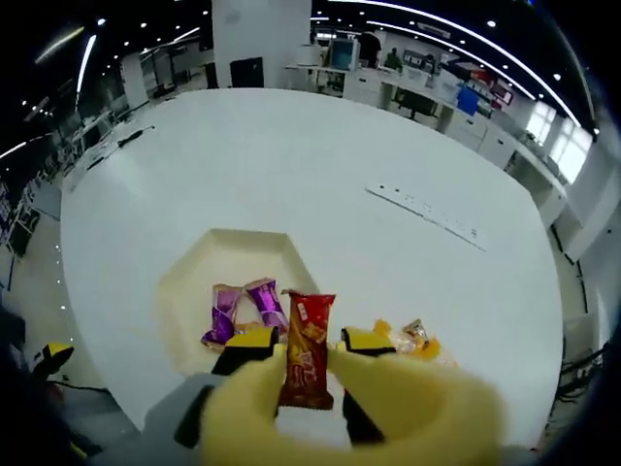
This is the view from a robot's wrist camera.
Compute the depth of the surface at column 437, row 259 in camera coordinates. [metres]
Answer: Maybe 0.290 m.
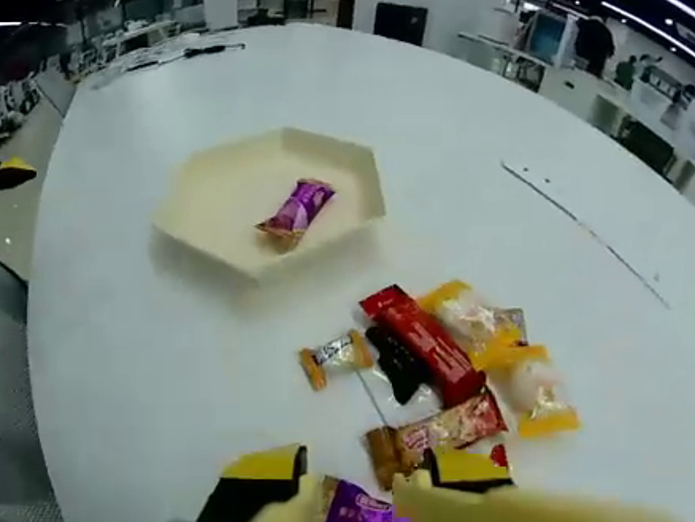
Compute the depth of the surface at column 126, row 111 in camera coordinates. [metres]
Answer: Maybe 0.533 m.
